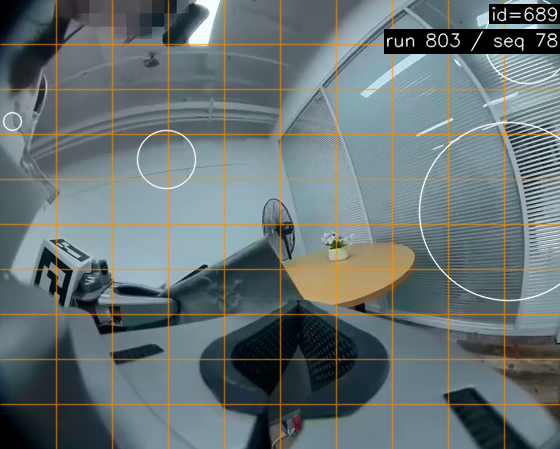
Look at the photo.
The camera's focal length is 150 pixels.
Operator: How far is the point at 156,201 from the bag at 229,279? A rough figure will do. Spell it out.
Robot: Two thousand two hundred twenty-four millimetres
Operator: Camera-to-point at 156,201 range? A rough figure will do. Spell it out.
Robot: One thousand seven hundred fifty-five millimetres
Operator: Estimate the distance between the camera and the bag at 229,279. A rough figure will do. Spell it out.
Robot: One hundred ninety-one millimetres
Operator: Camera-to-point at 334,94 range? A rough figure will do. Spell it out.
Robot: One thousand one hundred sixty-nine millimetres
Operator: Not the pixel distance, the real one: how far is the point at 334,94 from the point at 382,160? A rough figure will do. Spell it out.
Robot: Eight hundred forty millimetres
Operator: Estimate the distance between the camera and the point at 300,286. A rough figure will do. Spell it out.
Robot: Six hundred seventy-five millimetres
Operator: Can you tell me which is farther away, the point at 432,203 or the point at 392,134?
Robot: The point at 392,134
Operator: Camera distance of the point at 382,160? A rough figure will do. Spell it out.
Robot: Nine hundred sixty-three millimetres
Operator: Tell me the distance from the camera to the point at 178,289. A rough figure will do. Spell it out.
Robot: One hundred eighty-one millimetres
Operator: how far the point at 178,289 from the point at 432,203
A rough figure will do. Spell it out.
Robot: One thousand two hundred thirty-two millimetres
